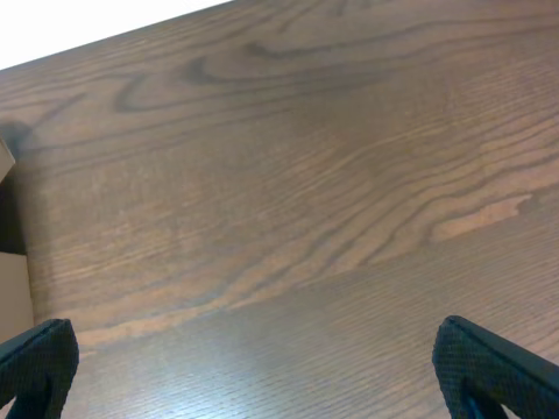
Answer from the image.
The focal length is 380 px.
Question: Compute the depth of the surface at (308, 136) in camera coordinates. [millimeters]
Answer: approximately 428 millimeters

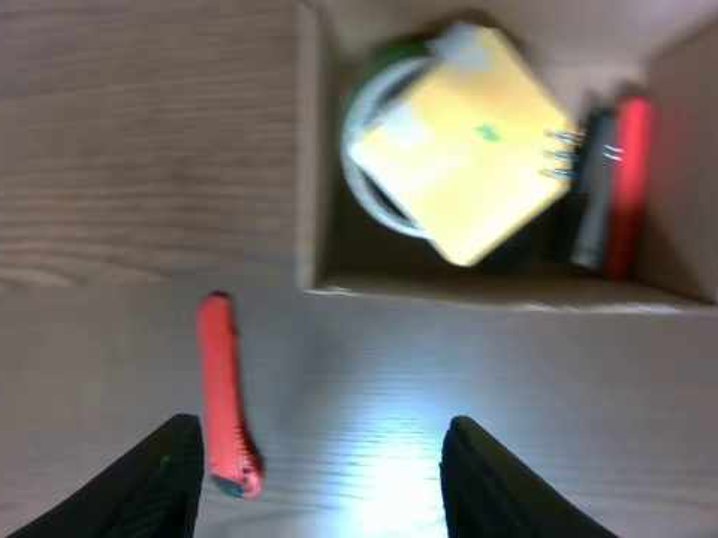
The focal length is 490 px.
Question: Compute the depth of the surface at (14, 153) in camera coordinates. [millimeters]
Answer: approximately 348 millimeters

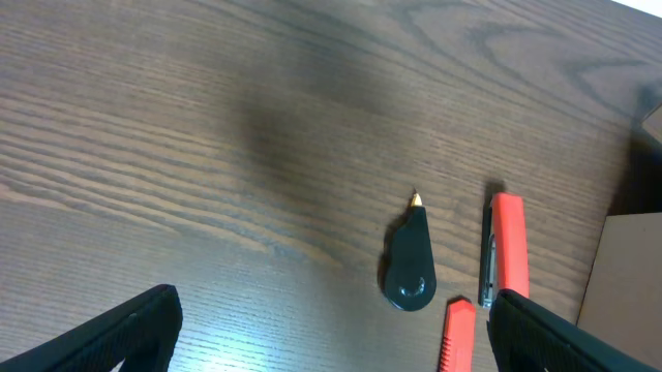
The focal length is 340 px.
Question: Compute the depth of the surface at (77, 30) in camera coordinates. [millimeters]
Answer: approximately 283 millimeters

